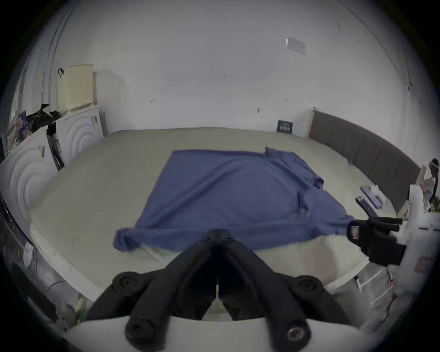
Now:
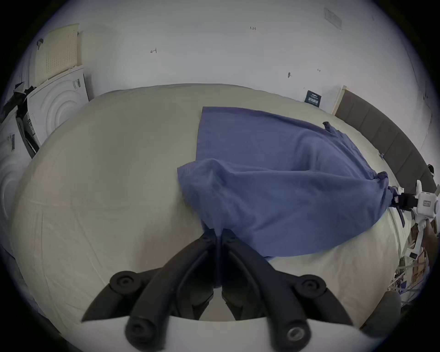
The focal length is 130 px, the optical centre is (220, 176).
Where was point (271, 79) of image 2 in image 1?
[243, 117]
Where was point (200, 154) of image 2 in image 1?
[164, 174]
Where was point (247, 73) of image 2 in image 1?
[223, 115]
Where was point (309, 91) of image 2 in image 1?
[279, 121]
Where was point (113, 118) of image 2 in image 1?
[124, 154]
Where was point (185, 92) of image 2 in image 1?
[172, 137]
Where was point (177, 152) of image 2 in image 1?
[155, 173]
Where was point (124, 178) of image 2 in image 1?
[130, 183]
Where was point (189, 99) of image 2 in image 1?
[172, 143]
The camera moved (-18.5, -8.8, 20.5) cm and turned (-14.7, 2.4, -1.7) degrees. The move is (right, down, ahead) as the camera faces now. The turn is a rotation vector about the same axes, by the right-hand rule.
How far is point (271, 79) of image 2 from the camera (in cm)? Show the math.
Same point in image 1: (243, 117)
Lens distortion: too large to triangulate
Depth ≈ 73.0 cm
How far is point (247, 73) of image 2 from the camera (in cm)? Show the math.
Same point in image 1: (223, 115)
Lens distortion: too large to triangulate
Depth ≈ 70.1 cm
